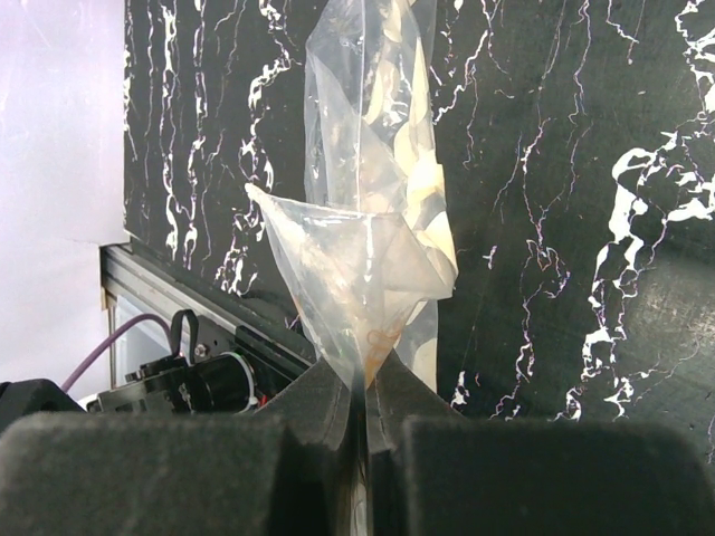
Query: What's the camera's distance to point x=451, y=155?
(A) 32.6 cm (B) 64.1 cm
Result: A
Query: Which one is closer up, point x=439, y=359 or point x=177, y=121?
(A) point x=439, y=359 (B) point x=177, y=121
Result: A
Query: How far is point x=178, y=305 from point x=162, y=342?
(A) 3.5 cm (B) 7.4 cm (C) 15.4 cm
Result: B
